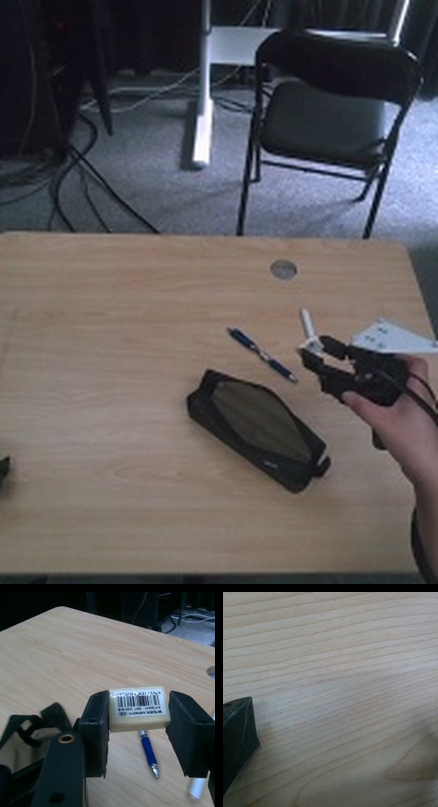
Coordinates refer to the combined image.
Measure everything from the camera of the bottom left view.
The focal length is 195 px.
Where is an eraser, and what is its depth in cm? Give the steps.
Pixel: (137, 707)
Edge pixels: (137, 688), (140, 730)
Size in the image = √((140 - 137)² + (730 - 688)²) = 42 px
True size ≈ 2.0 cm
Depth = focal length × true size / size in the image = 195 × 2.0 / 42 = 9.3 cm
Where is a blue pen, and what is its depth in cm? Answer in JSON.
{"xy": [150, 753], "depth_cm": 24.4}
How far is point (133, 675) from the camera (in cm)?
37.1
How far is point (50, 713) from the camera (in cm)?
22.7
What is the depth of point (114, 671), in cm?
38.3
